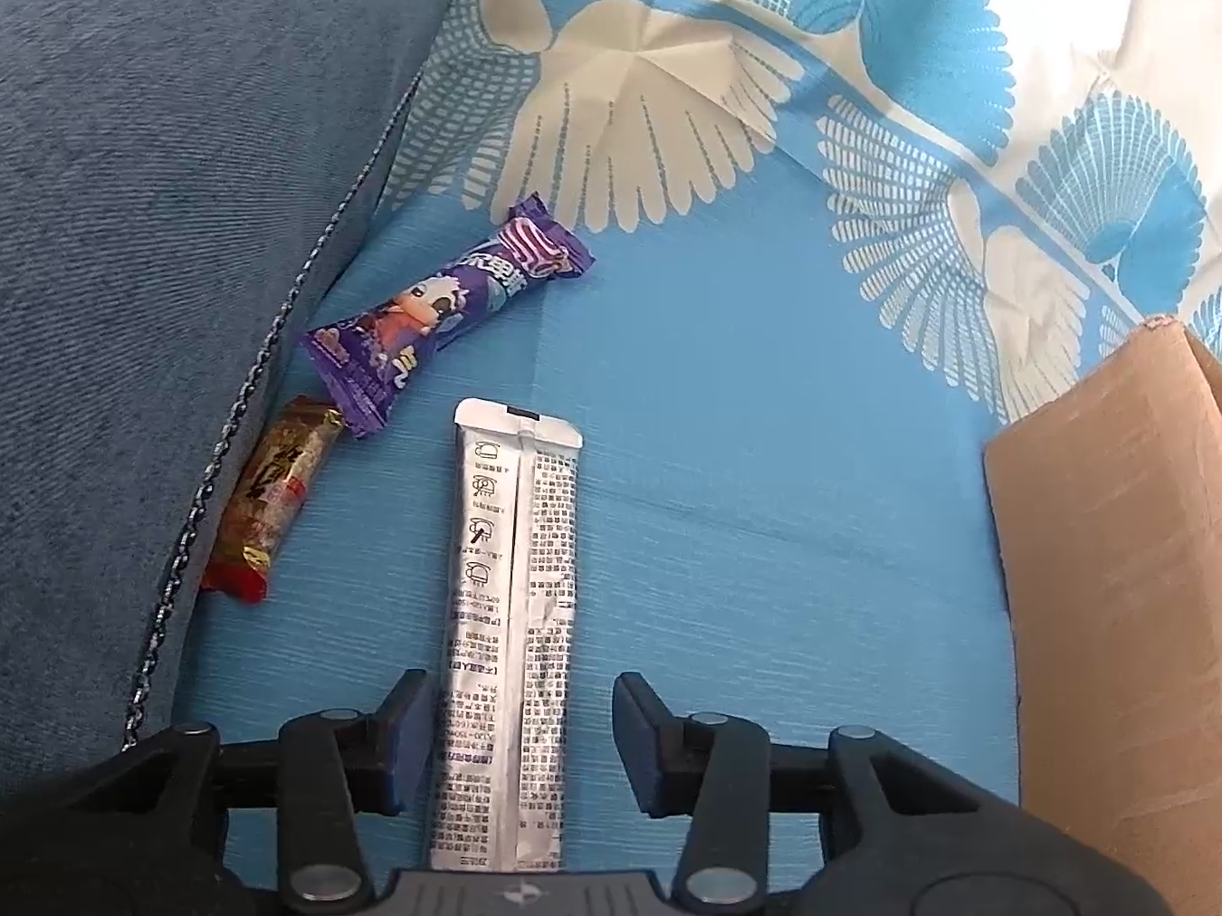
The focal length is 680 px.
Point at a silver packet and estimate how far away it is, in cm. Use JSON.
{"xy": [514, 583], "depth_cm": 18.0}
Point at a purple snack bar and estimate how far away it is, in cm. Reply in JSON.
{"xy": [368, 354], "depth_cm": 19.1}
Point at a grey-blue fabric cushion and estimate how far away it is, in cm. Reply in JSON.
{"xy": [92, 138], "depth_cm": 7.1}
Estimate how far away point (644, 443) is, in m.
0.226
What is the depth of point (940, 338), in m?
0.306
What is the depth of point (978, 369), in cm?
30.4
